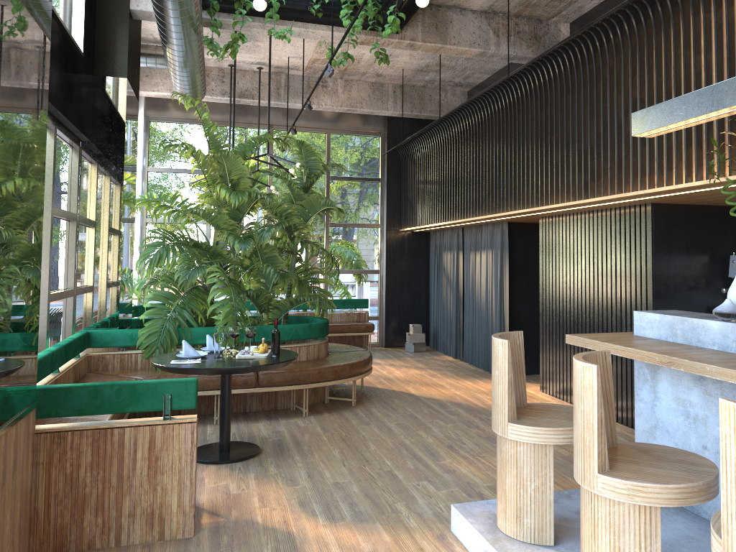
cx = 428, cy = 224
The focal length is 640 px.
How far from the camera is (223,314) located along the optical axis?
5922 mm

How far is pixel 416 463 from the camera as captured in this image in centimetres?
476

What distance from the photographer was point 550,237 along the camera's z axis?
7.25 metres

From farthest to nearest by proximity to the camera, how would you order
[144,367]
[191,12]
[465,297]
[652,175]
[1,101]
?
1. [465,297]
2. [144,367]
3. [191,12]
4. [652,175]
5. [1,101]

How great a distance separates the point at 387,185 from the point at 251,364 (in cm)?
679

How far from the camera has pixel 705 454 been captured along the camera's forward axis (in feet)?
11.2

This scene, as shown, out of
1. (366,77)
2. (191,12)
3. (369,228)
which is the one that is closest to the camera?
(191,12)

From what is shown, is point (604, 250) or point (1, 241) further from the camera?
point (604, 250)

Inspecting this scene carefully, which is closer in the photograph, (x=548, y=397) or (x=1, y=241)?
(x=1, y=241)

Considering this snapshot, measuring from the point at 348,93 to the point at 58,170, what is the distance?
5502 mm

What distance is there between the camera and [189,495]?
3.47 m

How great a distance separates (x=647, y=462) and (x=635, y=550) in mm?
336

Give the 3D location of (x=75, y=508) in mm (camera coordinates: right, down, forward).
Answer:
(-1822, 1466, 3298)

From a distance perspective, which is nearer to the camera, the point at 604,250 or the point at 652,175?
the point at 652,175

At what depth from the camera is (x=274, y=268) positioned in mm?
6538

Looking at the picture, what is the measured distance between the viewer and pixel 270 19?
618cm

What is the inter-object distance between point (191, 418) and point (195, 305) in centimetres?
313

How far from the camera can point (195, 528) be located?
358cm

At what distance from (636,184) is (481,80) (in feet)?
19.1

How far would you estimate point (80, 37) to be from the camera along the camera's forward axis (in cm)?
555

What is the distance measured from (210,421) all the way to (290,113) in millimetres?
6157

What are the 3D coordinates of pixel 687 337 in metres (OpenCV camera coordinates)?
(1.44, 0.63, 3.56)

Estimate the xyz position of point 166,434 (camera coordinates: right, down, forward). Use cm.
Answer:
(-142, 113, 345)
